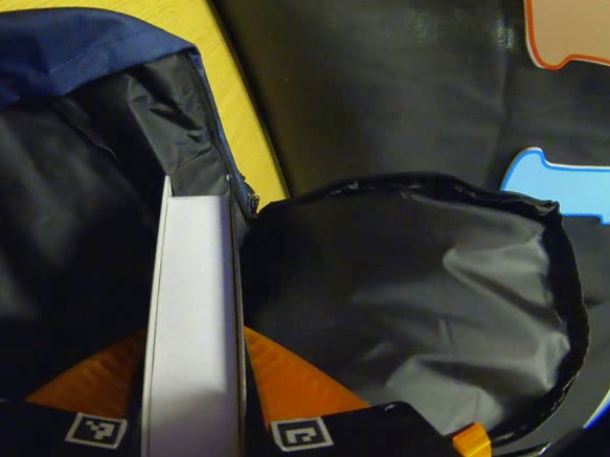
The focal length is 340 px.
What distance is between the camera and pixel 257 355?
11.6 centimetres

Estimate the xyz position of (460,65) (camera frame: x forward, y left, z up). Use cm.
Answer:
(27.4, -17.1, 17.0)

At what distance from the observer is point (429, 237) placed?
0.184 m

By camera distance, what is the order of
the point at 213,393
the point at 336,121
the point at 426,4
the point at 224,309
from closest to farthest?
the point at 213,393
the point at 224,309
the point at 426,4
the point at 336,121

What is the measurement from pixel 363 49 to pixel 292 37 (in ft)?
0.245

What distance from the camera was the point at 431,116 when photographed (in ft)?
1.124

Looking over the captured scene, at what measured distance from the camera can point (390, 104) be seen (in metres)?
0.342

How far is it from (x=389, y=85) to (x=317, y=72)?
0.263 feet

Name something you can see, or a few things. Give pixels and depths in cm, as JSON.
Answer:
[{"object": "book", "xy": [193, 334], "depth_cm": 10.7}]

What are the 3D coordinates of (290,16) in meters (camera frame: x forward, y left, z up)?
(0.269, -0.002, 0.232)

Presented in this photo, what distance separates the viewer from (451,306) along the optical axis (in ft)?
0.557

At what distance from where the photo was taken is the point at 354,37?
27.7 cm

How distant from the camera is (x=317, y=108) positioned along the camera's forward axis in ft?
1.232

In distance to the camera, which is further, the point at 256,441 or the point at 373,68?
the point at 373,68

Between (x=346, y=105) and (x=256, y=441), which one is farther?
(x=346, y=105)

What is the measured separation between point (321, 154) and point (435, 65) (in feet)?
0.688

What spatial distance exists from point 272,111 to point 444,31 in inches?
9.45

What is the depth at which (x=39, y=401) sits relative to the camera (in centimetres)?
6.0
